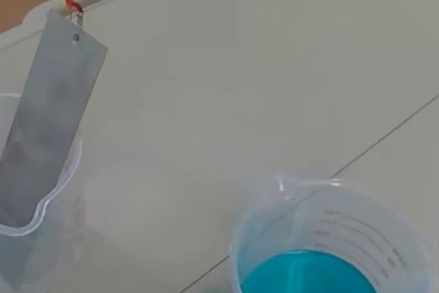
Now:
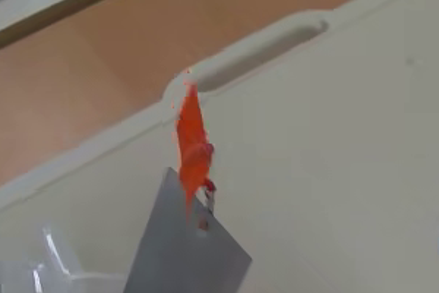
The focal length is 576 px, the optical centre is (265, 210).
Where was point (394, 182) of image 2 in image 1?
[203, 75]
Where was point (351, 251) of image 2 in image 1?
[175, 117]
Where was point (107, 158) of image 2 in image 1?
out of view
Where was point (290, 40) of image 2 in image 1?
out of view
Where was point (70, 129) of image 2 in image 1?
out of view
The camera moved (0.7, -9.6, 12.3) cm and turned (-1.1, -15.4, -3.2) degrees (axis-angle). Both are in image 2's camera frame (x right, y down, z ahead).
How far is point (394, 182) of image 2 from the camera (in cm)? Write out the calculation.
Same point in image 1: (203, 75)
Lens distortion: small
With the camera's turn undone = (203, 75) rotated by (1.1, 15.4, 3.2) degrees = (367, 63)
Disparity in y = 63 − 182 = -119 px
Pixels from centre = 63 − 210 = -147 px
Depth = (focal length × move down − pixels from centre × move ahead) ÷ disparity = (576 × (-9.6) − (-147) × 12.3) ÷ (-119) = (-5529.6 − (-1808.1)) ÷ (-119) = -3721.5 ÷ (-119) = 31.3 cm
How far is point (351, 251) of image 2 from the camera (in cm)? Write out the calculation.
Same point in image 1: (175, 117)
Lens distortion: small
With the camera's turn undone = (175, 117) rotated by (1.1, 15.4, 3.2) degrees = (336, 105)
Disparity in y = 105 − 251 = -146 px
Pixels from centre = 105 − 210 = -105 px
Depth = (focal length × move down − pixels from centre × move ahead) ÷ disparity = (576 × (-9.6) − (-105) × 12.3) ÷ (-146) = (-5529.6 − (-1291.5)) ÷ (-146) = -4238.1 ÷ (-146) = 29.0 cm
